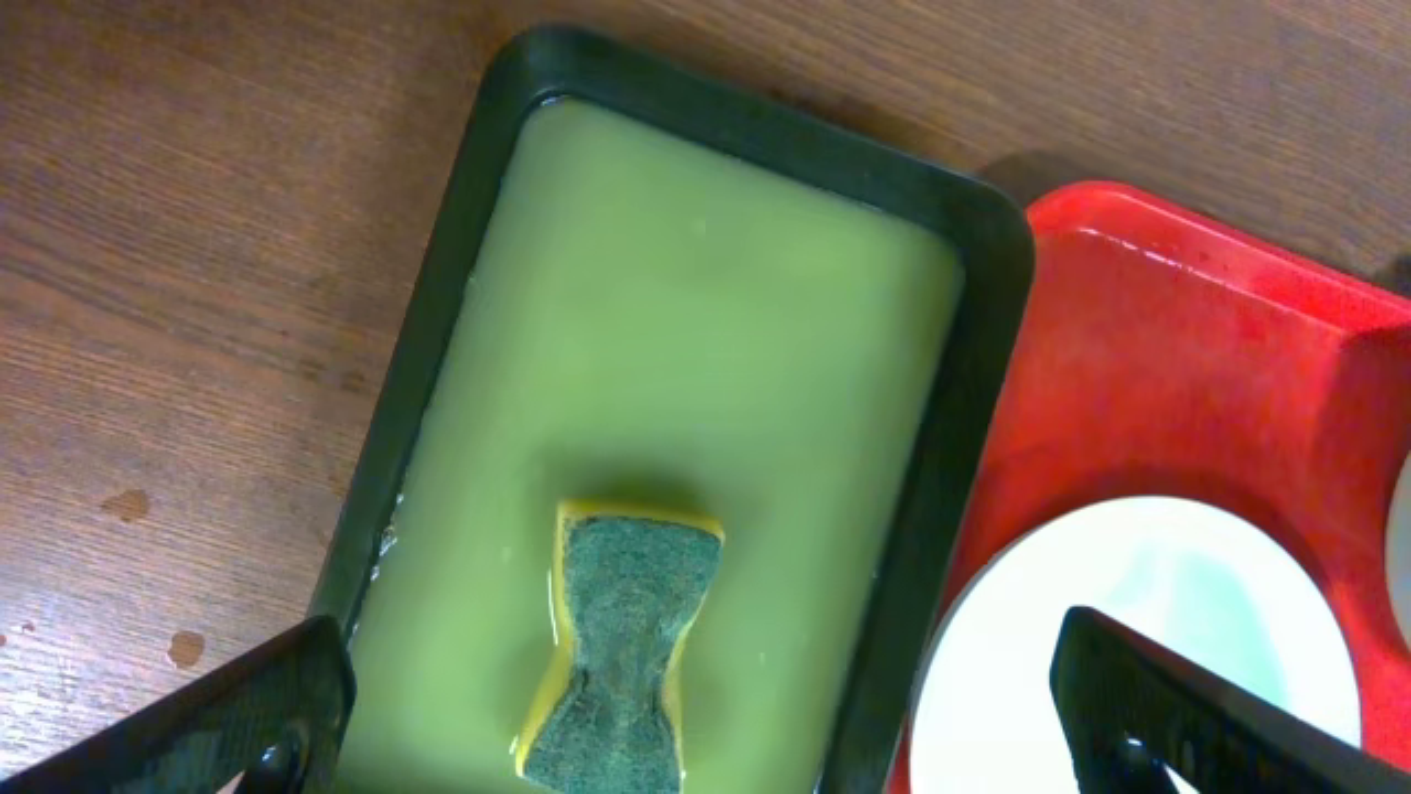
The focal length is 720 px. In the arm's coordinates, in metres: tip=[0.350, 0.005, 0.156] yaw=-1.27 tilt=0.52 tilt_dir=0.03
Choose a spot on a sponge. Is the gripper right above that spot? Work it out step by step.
Sponge: pixel (633, 554)
Going straight down, the gripper lands at: (639, 519)
Gap right in the image ≈ -0.002 m
Gap up in the image ≈ -0.012 m
Image right, in the arm's axes = (cos(yaw), sin(yaw)) = (cos(-1.27), sin(-1.27)) = (0.296, -0.955)
Image up, in the arm's axes = (-sin(yaw), cos(yaw)) = (0.955, 0.296)
Move = gap right * image right + gap up * image up = -0.002 * (0.296, -0.955) + (-0.012) * (0.955, 0.296) = (-0.012, -0.002) m
New position = tip + move = (0.350, 0.005) + (-0.012, -0.002) = (0.338, 0.003) m
Length of the move = sqrt((-0.012)^2 + (-0.002)^2) = 0.012 m
Lined up (within 0.02 m)? 0.012 < 0.02, so yes
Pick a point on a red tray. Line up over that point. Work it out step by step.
Red tray: pixel (1207, 384)
Going straight down, the gripper lands at: (639, 519)
Gap right in the image ≈ 0.238 m
Gap up in the image ≈ 0.049 m
Image right, in the arm's axes = (cos(yaw), sin(yaw)) = (cos(-1.27), sin(-1.27)) = (0.296, -0.955)
Image up, in the arm's axes = (-sin(yaw), cos(yaw)) = (0.955, 0.296)
Move = gap right * image right + gap up * image up = 0.238 * (0.296, -0.955) + 0.049 * (0.955, 0.296) = (0.117, -0.213) m
New position = tip + move = (0.350, 0.005) + (0.117, -0.213) = (0.467, -0.208) m
Length of the move = sqrt(0.117^2 + (-0.213)^2) = 0.243 m
Lined up before the move (within 0.02 m)? 0.243 >= 0.02, so no
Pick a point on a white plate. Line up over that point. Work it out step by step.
White plate: pixel (1154, 559)
Going straight down, the gripper lands at: (639, 519)
Gap right in the image ≈ 0.210 m
Gap up in the image ≈ -0.022 m
Image right, in the arm's axes = (cos(yaw), sin(yaw)) = (cos(-1.27), sin(-1.27)) = (0.296, -0.955)
Image up, in the arm's axes = (-sin(yaw), cos(yaw)) = (0.955, 0.296)
Move = gap right * image right + gap up * image up = 0.210 * (0.296, -0.955) + (-0.022) * (0.955, 0.296) = (0.041, -0.207) m
New position = tip + move = (0.350, 0.005) + (0.041, -0.207) = (0.391, -0.202) m
Length of the move = sqrt(0.041^2 + (-0.207)^2) = 0.211 m
Lined up before the move (within 0.02 m)? 0.211 >= 0.02, so no
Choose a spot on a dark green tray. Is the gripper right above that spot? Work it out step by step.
Dark green tray: pixel (561, 62)
Going straight down, the gripper lands at: (639, 519)
Gap right in the image ≈ -0.028 m
Gap up in the image ≈ 0.147 m
Image right, in the arm's axes = (cos(yaw), sin(yaw)) = (cos(-1.27), sin(-1.27)) = (0.296, -0.955)
Image up, in the arm's axes = (-sin(yaw), cos(yaw)) = (0.955, 0.296)
Move = gap right * image right + gap up * image up = -0.028 * (0.296, -0.955) + 0.147 * (0.955, 0.296) = (0.132, 0.070) m
New position = tip + move = (0.350, 0.005) + (0.132, 0.070) = (0.482, 0.075) m
Length of the move = sqrt(0.132^2 + 0.070^2) = 0.149 m
Lined up (within 0.02 m)? 0.149 >= 0.02, so no
